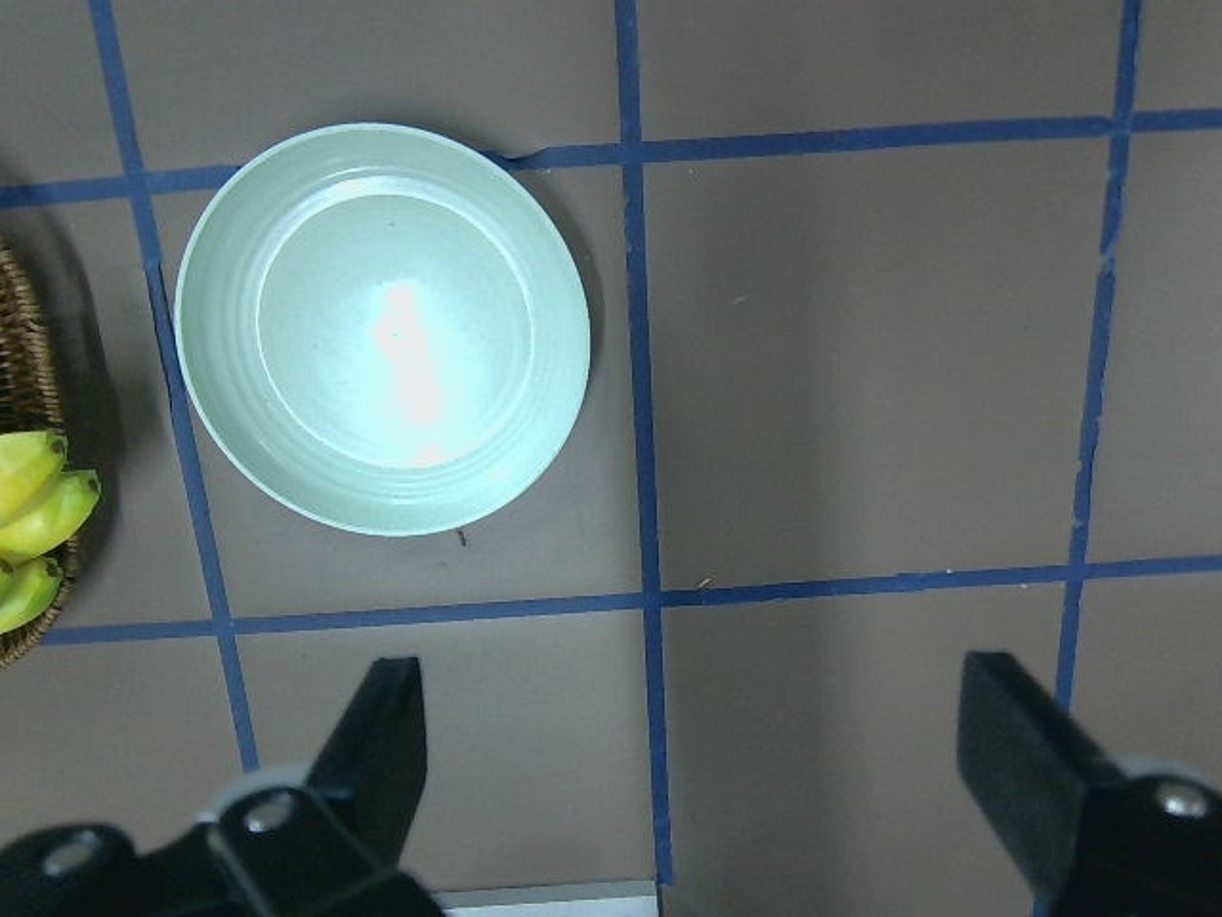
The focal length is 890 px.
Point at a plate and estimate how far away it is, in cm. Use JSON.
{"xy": [384, 319], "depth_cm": 44.3}
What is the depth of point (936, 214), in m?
0.442
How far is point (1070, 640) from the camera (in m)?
0.514
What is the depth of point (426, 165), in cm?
41.3
